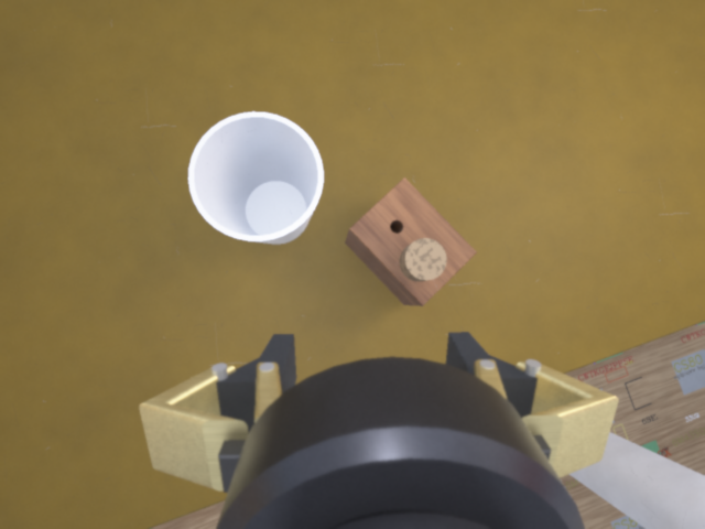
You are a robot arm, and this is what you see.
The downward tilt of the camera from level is 83 degrees.
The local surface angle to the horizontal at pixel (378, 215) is 0 degrees.
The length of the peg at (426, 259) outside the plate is 19 millimetres.
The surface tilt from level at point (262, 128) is 82 degrees.
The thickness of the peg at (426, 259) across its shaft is 27 millimetres.
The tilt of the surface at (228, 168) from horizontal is 82 degrees.
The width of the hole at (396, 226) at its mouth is 10 millimetres.
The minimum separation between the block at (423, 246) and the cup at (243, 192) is 27 millimetres.
